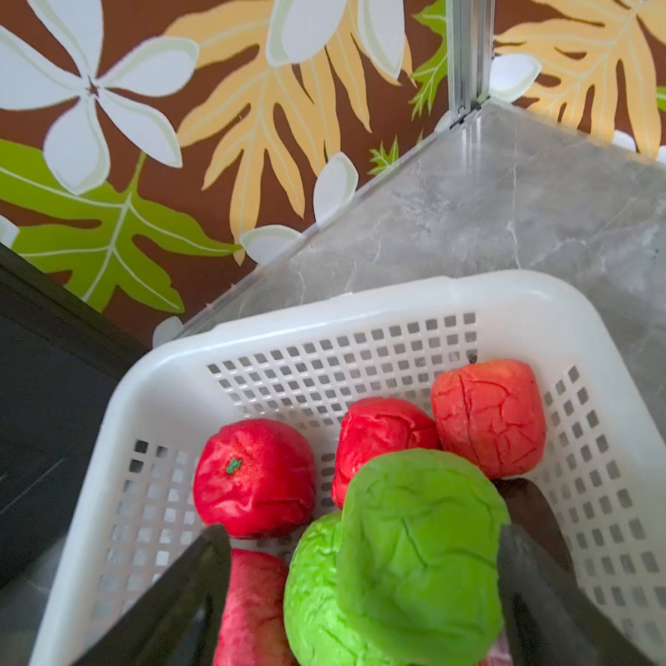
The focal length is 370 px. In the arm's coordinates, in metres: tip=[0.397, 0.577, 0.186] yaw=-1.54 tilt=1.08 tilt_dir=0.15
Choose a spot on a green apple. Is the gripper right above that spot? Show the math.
Green apple: at (424, 547)
Going straight down, the gripper lands at: (420, 581)
Gap right in the image ~ 0.014 m
Gap up in the image ~ 0.002 m
Image right, in the arm's axes = (cos(yaw), sin(yaw)) = (cos(-1.54), sin(-1.54)) = (0.031, -1.000)
Image up, in the arm's axes = (-sin(yaw), cos(yaw)) = (1.000, 0.031)
Move = gap right * image right + gap up * image up = 0.014 * (0.031, -1.000) + 0.002 * (1.000, 0.031) = (0.002, -0.014) m
Goal = tip + move = (0.397, 0.577) + (0.002, -0.014) = (0.399, 0.563) m
Length of the move = sqrt(0.002**2 + (-0.014)**2) = 0.014 m
Lined up (within 0.02 m)? 0.014 < 0.02, so yes
